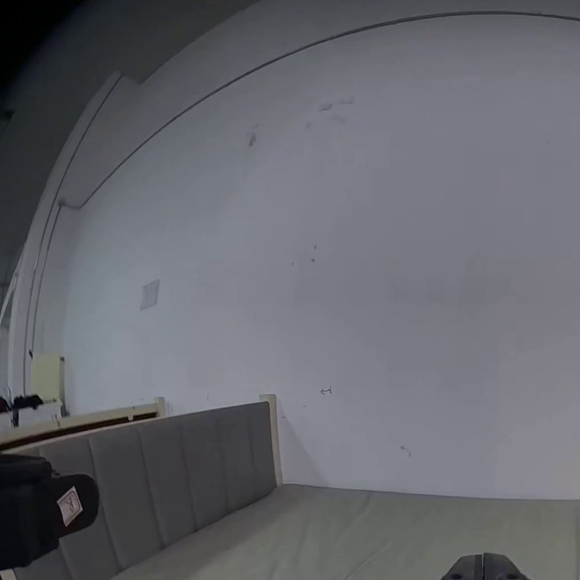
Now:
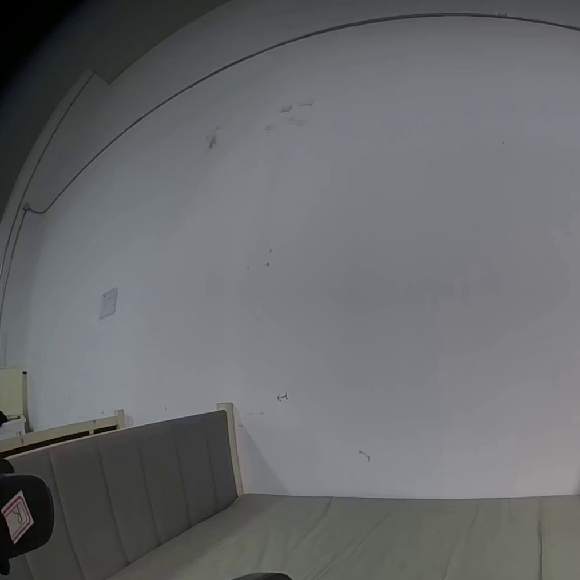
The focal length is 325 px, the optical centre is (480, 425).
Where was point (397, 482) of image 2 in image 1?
[437, 479]
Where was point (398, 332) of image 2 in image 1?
[444, 331]
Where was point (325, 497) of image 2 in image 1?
[365, 490]
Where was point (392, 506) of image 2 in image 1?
[432, 502]
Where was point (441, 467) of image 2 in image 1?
[482, 466]
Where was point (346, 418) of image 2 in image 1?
[389, 414]
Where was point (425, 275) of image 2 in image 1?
[472, 275]
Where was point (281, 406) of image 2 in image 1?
[324, 400]
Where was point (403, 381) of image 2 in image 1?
[448, 380]
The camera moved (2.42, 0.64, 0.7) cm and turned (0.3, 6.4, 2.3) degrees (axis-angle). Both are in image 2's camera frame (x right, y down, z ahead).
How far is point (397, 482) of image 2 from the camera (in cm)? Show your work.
Same point in image 1: (437, 479)
Lens distortion: small
Corrected for the turn = (437, 479) rotated by (-0.3, -6.4, -2.3) degrees = (402, 484)
Parallax in x = 402 − 397 = 5 px, too small to triangulate
Depth ≈ 117.8 cm
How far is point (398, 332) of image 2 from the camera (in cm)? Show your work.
Same point in image 1: (444, 331)
Lens distortion: small
Corrected for the turn = (444, 331) rotated by (-0.3, -6.4, -2.3) degrees = (403, 333)
Parallax in x = 403 − 398 = 5 px, too small to triangulate
Depth ≈ 110.4 cm
